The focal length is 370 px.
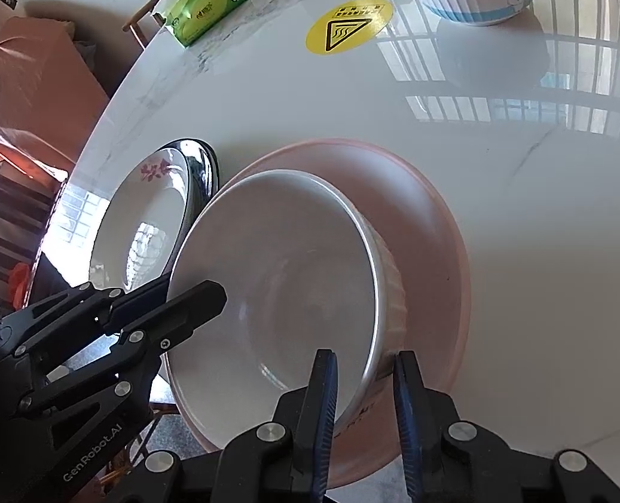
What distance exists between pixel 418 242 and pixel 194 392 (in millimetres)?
122

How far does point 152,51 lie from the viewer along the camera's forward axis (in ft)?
2.131

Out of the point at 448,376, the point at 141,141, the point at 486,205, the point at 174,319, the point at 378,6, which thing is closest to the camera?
the point at 448,376

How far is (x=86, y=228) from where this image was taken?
0.486 metres

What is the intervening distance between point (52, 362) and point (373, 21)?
37.0 cm

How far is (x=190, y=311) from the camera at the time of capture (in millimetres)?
155

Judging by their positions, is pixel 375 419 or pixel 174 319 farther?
pixel 174 319

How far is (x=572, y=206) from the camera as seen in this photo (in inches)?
6.44

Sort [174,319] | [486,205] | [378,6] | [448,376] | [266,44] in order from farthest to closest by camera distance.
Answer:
[266,44] → [378,6] → [486,205] → [174,319] → [448,376]

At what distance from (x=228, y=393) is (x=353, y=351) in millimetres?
64

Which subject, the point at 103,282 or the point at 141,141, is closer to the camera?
the point at 103,282

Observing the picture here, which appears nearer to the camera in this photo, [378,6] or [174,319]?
[174,319]

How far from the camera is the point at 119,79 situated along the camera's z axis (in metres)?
2.194

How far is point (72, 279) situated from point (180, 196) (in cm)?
28.4

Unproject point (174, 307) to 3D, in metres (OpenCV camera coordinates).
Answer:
(-0.059, 0.023, 0.150)

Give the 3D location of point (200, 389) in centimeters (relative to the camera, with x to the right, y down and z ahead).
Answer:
(-5.3, 6.4, 16.1)

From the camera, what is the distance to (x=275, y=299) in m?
0.179

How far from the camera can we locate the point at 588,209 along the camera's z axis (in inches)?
6.22

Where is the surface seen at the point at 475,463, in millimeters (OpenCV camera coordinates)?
(33, 44, 61)

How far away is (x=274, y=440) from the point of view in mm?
75

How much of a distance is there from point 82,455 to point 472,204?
221 mm

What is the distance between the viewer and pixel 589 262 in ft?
0.492

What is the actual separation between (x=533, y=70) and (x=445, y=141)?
0.090m
